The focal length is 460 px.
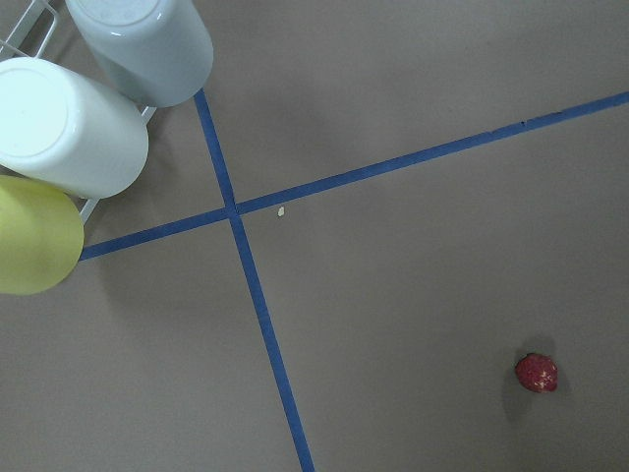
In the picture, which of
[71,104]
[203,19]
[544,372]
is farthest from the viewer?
[203,19]

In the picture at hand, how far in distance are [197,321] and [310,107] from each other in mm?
205

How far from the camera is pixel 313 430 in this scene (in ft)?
1.248

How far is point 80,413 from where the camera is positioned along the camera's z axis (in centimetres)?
37.1

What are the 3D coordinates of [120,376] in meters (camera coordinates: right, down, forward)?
(-0.160, 0.113, 0.375)

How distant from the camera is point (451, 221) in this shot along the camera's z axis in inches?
15.59

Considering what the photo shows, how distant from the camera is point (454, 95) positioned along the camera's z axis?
1.322 ft

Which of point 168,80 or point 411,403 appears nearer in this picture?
point 168,80

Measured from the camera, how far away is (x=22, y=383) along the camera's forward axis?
0.370 m

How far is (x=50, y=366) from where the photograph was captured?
0.372 metres

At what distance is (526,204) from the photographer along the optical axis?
0.400 meters

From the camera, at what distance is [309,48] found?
0.399m

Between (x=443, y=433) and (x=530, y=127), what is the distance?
276mm

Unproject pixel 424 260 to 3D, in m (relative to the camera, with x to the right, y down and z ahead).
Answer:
(0.094, 0.018, 0.393)

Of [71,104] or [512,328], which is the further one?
[512,328]

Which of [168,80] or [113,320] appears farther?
[113,320]

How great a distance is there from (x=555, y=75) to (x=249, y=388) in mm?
384

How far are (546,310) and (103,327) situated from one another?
1.231 ft

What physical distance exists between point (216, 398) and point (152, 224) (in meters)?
0.154

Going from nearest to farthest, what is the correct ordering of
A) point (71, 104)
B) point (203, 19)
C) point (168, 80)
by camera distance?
point (71, 104) → point (168, 80) → point (203, 19)

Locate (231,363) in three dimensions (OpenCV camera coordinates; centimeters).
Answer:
(-6.9, 10.4, 38.0)

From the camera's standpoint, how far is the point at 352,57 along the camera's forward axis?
40.0cm

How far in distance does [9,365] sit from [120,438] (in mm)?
108
